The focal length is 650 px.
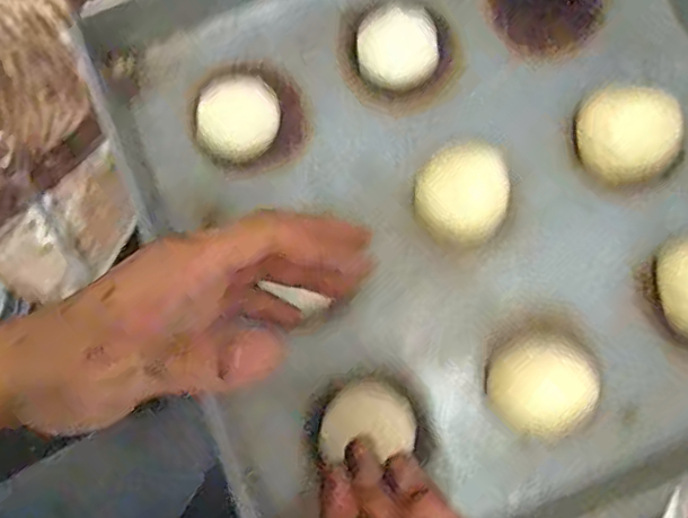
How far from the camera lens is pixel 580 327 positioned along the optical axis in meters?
0.430

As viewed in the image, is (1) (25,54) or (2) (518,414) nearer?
(2) (518,414)

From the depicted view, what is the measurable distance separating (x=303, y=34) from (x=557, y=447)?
0.334 meters

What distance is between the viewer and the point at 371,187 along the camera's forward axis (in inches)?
18.56

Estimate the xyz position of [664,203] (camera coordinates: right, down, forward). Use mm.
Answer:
(223, -38, 451)

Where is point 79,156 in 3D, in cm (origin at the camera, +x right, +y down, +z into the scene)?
(-26.8, -10.4, 64.9)

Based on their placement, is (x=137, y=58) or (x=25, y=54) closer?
(x=137, y=58)

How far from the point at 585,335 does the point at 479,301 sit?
0.071 m

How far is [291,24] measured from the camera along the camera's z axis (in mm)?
471

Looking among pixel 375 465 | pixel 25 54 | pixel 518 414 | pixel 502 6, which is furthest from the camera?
pixel 25 54

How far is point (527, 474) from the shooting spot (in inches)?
16.43

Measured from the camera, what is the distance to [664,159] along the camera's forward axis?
1.470 ft

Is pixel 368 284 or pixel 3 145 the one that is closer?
pixel 368 284

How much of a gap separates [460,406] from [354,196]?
163 mm

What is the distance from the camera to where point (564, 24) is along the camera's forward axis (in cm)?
47.4

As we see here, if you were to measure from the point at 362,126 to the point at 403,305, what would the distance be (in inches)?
5.29

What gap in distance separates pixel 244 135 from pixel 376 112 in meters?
0.099

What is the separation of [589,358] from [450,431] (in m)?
0.102

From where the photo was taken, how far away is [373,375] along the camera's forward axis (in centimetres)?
42.6

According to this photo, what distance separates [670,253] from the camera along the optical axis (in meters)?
0.445

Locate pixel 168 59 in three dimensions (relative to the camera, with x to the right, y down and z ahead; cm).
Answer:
(-13.1, -14.9, 47.9)

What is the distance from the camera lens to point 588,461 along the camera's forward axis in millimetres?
418

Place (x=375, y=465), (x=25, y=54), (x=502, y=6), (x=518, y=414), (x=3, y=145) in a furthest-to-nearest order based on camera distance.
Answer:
(x=25, y=54) > (x=3, y=145) > (x=502, y=6) > (x=518, y=414) > (x=375, y=465)
